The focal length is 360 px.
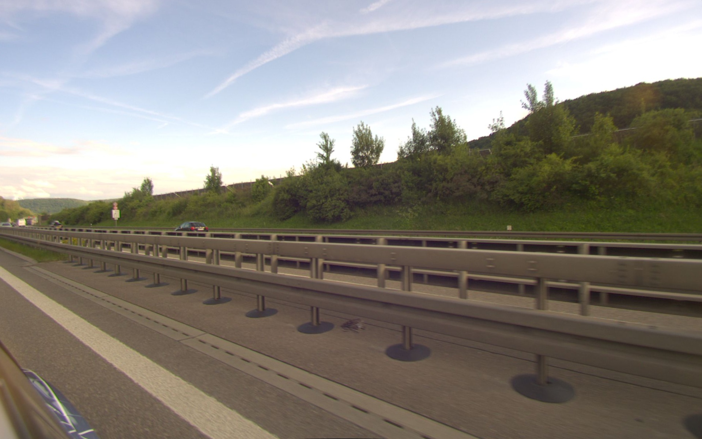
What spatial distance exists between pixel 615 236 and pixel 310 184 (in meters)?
27.2

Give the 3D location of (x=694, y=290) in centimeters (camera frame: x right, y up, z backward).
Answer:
(220, -44, -229)

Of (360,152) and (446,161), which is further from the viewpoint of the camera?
(360,152)

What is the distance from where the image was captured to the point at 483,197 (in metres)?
26.9

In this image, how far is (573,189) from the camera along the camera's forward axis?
2294 centimetres

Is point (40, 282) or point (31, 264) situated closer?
point (40, 282)

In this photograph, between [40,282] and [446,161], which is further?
[446,161]

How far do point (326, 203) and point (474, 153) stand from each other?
14.3 m

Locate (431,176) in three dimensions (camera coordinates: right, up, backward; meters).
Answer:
(7.11, 3.38, -30.31)

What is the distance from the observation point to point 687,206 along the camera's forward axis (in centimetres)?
1942

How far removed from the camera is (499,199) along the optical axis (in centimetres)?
2548

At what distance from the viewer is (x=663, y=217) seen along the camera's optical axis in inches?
766

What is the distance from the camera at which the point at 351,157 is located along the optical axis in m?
40.3

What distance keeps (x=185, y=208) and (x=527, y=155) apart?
5377 centimetres

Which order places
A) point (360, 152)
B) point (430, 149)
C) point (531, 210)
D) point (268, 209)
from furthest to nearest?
point (268, 209) → point (360, 152) → point (430, 149) → point (531, 210)

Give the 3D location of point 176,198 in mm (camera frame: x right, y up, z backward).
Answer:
(-35044, 4030, -75397)

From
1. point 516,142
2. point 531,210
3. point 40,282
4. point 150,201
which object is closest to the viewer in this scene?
point 40,282

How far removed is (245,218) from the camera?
47.0 metres

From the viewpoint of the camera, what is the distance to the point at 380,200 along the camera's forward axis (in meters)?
35.0

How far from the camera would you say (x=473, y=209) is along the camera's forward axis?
2719 centimetres

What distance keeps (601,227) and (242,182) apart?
169 ft

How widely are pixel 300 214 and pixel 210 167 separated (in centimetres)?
3035

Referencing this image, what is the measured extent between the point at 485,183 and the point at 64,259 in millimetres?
25872
